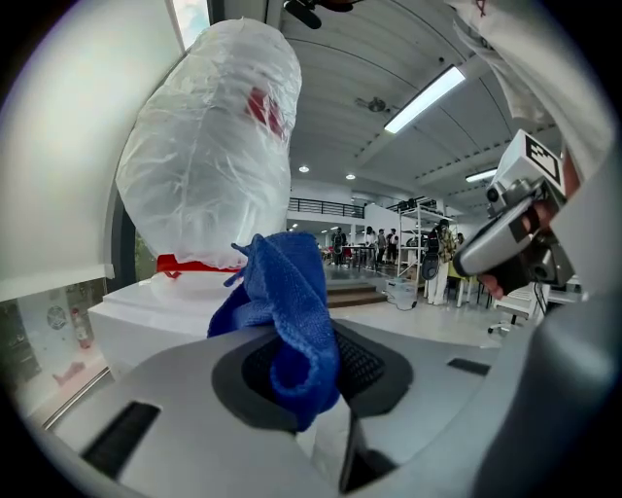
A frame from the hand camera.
Does the spot at pixel (195, 135) sit beyond the 5 cm mark from the camera? (Y/N)
Y
Order the spot at pixel (212, 220) and the spot at pixel (415, 214) by distance to the camera: which is closest?
the spot at pixel (212, 220)
From the viewpoint of this shot, is the spot at pixel (412, 145) under 100 cm away? (Y/N)
N
Need depth of the spot at pixel (346, 120) from the camera. Answer in centimeters.
177 cm
Compare the depth of the spot at pixel (402, 145) and the spot at pixel (443, 201); which is closer to the camera?
the spot at pixel (402, 145)
